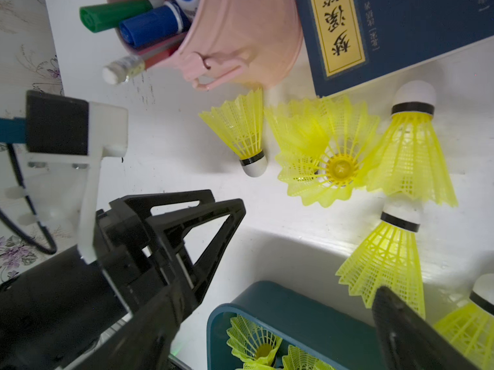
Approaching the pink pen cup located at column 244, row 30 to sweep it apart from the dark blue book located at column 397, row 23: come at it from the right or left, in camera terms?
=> right
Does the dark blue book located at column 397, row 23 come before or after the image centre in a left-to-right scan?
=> after
